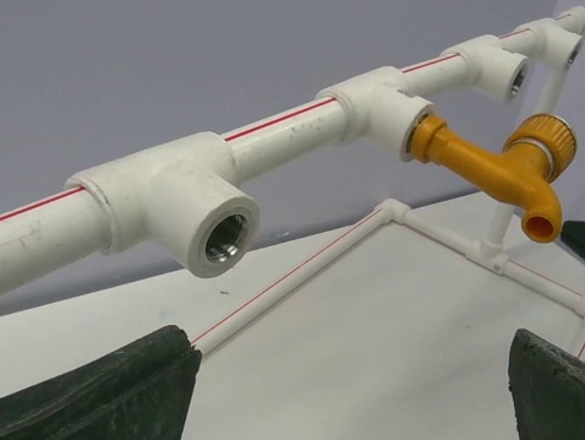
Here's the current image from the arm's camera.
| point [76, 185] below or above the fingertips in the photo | Above. |
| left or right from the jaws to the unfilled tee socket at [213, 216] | Left. |
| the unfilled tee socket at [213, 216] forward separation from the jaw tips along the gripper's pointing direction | 58 millimeters. |
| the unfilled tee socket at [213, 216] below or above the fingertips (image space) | Above. |
